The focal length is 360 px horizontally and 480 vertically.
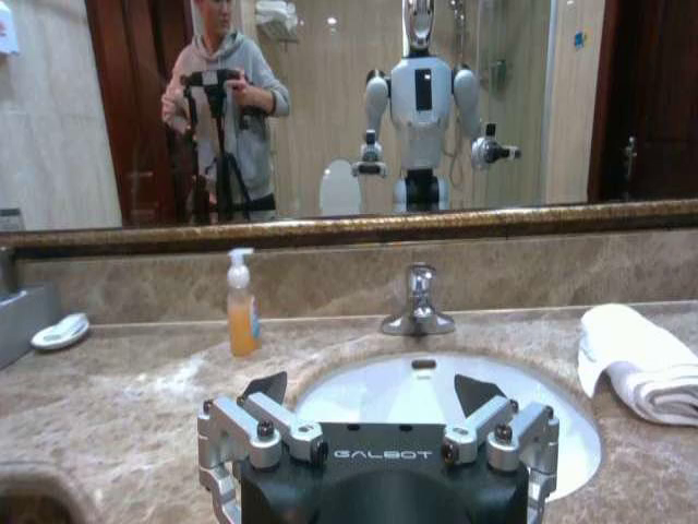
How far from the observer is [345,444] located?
4.98 inches

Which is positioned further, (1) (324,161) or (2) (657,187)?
(1) (324,161)

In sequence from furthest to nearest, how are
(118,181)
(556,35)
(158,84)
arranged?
(556,35), (158,84), (118,181)

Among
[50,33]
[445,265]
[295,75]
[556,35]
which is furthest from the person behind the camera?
[295,75]

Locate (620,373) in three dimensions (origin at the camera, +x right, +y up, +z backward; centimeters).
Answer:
(37.5, -11.5, -49.2)

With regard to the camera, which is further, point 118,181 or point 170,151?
point 170,151

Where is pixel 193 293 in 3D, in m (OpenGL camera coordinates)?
(-0.360, -0.047, -0.783)

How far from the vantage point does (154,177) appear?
188.8cm

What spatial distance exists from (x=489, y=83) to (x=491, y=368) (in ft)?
8.37

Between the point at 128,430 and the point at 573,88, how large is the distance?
2.29 metres

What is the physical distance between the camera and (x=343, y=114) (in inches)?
111.86

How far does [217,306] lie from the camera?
786mm

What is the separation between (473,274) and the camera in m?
0.75

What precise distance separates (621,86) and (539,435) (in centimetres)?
201.3

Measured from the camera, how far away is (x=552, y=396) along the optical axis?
1.808 feet

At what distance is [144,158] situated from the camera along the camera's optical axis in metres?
1.87

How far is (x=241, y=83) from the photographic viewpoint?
150.3 centimetres

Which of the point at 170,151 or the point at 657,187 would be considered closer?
the point at 657,187

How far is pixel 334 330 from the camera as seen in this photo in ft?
2.41

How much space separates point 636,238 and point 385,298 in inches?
20.64

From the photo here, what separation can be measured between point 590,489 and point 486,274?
40.2cm

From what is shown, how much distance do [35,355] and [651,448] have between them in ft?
3.46

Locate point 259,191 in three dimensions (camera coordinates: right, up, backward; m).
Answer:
(-0.459, 0.265, -1.690)
